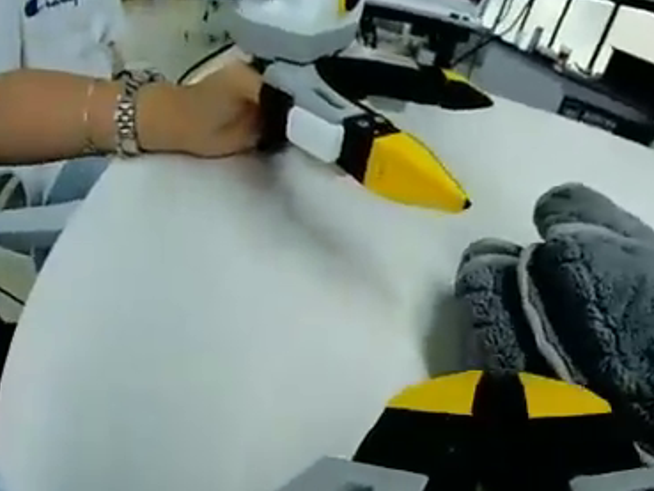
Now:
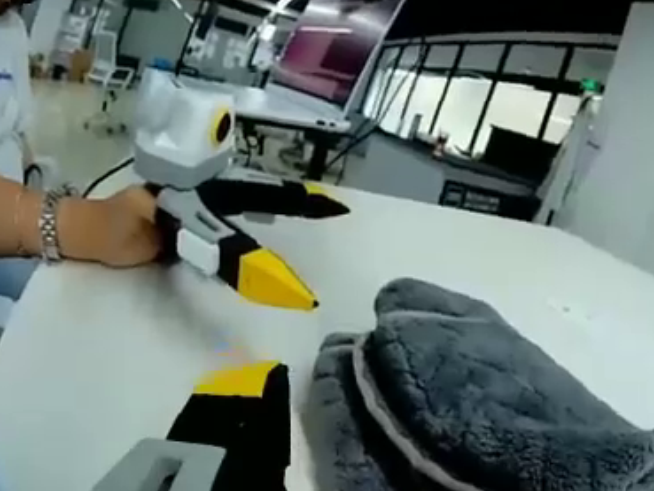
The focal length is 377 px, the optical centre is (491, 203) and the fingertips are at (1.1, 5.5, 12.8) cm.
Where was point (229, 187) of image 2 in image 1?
[353, 66]
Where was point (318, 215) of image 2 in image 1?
[455, 106]
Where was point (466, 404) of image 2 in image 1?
out of view
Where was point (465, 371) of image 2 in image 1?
out of view
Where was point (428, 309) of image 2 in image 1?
[603, 225]
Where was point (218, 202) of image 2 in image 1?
[340, 83]
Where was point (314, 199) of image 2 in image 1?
[454, 86]
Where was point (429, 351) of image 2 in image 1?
[619, 280]
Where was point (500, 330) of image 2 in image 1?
out of view
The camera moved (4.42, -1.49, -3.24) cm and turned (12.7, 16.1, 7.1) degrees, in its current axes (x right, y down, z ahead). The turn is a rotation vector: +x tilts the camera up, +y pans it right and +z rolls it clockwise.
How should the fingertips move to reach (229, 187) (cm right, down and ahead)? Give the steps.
In image 1: (353, 66)
Lens distortion: too large to triangulate
Depth by eye ≈ 24.6 cm
Right of the camera ≈ -20.9 cm
Down from the camera ≈ -1.3 cm
From the fingertips = (right, down, depth) - fingertips = (-20.9, -1.3, 24.6) - (1.1, 5.5, 12.8) = (-22.0, -6.8, 11.8) cm
Between the fingers? no
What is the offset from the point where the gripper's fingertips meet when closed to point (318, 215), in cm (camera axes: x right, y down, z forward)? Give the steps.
In image 1: (455, 106)
Lens distortion: too large to triangulate
Depth by eye ≈ 31.5 cm
Right of the camera ≈ -15.7 cm
Down from the camera ≈ 1.1 cm
From the fingertips = (right, down, depth) - fingertips = (-15.7, 1.1, 31.5) - (1.1, 5.5, 12.8) = (-16.8, -4.4, 18.7) cm
Between the fingers? no
